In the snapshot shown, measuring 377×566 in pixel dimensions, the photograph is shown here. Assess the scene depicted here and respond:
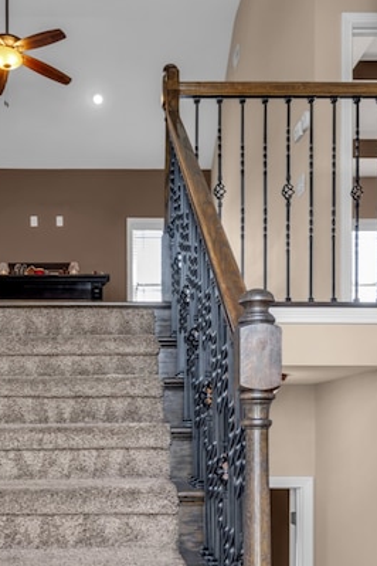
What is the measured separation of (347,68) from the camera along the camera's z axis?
511 centimetres

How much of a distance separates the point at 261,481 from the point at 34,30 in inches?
309

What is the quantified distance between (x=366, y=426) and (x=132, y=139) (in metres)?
6.42

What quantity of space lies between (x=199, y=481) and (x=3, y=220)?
7.63 m

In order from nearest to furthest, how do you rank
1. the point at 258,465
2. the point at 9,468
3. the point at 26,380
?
the point at 258,465
the point at 9,468
the point at 26,380

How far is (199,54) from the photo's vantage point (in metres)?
8.85

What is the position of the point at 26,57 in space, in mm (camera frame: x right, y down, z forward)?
(-1453, -1945, 7096)

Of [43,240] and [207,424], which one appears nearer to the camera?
[207,424]

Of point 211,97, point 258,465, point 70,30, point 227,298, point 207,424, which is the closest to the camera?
point 258,465

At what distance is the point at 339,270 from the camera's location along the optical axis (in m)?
4.68

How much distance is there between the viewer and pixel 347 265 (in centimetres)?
444

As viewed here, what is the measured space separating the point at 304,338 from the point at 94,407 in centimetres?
108

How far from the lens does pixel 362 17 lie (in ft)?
16.9

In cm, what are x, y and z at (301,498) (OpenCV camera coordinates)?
(71, 136, 470)

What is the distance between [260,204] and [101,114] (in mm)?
3136

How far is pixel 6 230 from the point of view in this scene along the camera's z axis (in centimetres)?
967

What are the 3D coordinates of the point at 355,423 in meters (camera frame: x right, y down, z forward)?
(0.88, 0.75, 4.04)

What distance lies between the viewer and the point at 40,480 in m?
2.69

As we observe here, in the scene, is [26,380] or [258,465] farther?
[26,380]

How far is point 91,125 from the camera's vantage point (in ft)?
30.9

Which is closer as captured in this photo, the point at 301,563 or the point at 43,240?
the point at 301,563

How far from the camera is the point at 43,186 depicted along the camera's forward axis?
983 cm

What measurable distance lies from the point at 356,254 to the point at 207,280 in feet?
6.63
